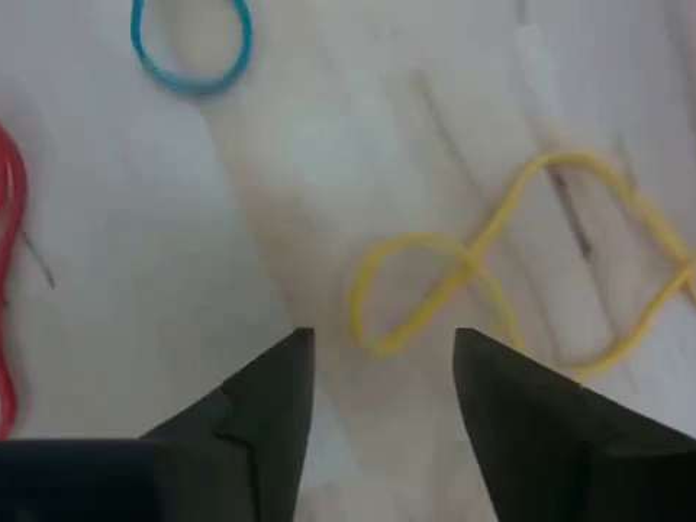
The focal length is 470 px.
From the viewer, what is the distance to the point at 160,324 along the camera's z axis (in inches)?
4.22

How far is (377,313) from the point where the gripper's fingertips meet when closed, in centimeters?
1.1

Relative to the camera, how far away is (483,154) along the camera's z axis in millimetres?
121

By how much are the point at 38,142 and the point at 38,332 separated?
0.04m

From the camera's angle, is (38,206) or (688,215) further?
(688,215)

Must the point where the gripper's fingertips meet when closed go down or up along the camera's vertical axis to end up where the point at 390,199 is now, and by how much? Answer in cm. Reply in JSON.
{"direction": "up", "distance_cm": 3.4}

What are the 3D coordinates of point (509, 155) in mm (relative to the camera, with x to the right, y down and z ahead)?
(42, -27, 123)

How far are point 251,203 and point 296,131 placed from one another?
0.02 m

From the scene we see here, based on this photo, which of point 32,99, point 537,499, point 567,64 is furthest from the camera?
point 567,64

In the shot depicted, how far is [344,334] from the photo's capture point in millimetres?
116

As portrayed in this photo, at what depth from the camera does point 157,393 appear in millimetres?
108

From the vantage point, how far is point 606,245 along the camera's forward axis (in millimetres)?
130

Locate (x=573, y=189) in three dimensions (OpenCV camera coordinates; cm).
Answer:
(6.1, -1.9, 12.7)

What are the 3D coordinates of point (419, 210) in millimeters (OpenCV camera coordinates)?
(18, -13, 119)

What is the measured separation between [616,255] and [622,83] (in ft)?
0.15

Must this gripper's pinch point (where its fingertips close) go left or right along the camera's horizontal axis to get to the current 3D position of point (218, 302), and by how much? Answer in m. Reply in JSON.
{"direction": "left", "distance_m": 0.039}

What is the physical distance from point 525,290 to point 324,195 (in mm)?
60

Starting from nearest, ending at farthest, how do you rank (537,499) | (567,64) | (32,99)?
(537,499)
(32,99)
(567,64)

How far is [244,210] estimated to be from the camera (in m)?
0.11

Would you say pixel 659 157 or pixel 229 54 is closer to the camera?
pixel 229 54

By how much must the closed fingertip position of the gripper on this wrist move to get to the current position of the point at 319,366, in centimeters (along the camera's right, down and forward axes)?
(-1.6, 0.7, 0.6)

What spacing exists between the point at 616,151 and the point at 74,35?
0.452 feet

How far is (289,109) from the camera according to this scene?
0.11 metres

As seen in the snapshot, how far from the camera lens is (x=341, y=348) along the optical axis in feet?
0.38

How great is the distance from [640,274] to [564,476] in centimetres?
9.1

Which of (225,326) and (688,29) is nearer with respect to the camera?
(225,326)

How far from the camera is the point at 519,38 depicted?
0.12m
